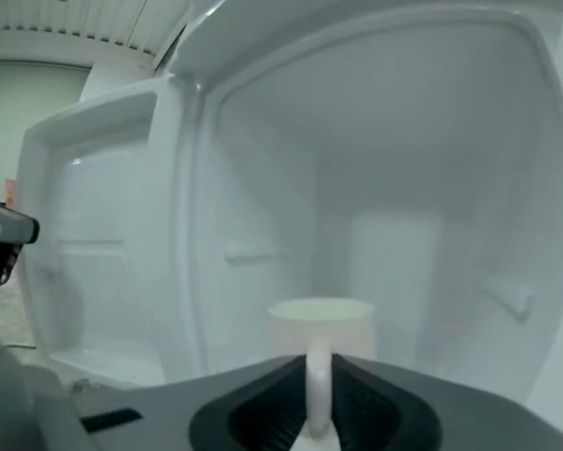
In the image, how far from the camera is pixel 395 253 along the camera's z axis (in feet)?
0.665

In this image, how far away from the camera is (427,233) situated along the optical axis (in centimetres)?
17.9

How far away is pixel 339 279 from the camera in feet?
0.821

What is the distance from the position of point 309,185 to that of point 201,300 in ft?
0.641

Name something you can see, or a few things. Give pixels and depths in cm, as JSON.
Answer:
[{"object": "thin handle", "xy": [320, 385], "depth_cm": 8.3}]

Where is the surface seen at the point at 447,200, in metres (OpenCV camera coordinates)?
(0.173, -0.034, 0.166)

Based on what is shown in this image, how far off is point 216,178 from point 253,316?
147 mm

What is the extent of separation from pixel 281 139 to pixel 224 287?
17.7cm

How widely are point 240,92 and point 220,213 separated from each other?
0.113 metres

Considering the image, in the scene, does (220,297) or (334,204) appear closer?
(220,297)

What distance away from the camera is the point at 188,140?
168 millimetres

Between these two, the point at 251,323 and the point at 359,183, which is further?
the point at 359,183

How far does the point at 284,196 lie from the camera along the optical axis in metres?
0.239

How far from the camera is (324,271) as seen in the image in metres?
0.267

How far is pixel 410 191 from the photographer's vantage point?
0.196m

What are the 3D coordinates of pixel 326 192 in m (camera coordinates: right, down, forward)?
(0.063, -0.048, 0.274)

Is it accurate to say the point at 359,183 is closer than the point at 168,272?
No

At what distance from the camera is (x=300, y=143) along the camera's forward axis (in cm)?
25.5
